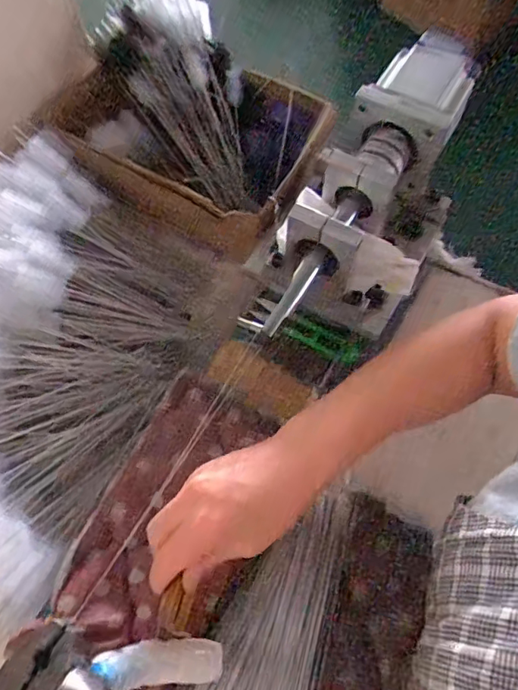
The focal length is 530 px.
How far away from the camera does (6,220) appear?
1.537 ft

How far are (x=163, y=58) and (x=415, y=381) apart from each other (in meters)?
0.48

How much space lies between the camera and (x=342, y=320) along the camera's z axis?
49.4 cm

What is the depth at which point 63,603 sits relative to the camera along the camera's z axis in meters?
0.39

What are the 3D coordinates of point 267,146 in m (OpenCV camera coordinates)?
(0.011, -0.241, 0.646)

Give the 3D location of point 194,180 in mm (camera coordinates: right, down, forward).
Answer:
(-76, -193, 625)

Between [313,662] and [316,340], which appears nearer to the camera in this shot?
[313,662]

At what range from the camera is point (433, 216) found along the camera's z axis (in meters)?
0.53

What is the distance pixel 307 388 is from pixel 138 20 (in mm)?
465

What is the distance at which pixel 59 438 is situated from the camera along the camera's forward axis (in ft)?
1.50

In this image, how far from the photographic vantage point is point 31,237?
18.39 inches

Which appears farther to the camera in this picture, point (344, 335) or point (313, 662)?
point (344, 335)

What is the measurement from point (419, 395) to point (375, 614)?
0.19 metres

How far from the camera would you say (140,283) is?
54.2 cm

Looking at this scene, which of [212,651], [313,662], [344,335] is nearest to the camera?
[212,651]

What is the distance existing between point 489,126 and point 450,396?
0.776 ft

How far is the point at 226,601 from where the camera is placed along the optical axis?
0.43 meters

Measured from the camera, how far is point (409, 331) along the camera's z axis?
58.0 cm

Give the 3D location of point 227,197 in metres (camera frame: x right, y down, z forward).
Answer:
(-0.037, -0.173, 0.623)

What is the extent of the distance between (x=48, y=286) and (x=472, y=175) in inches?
15.72

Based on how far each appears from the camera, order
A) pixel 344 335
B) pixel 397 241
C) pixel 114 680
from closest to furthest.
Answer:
pixel 114 680 → pixel 344 335 → pixel 397 241

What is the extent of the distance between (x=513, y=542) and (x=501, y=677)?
6.5cm

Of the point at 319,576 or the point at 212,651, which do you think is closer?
the point at 212,651
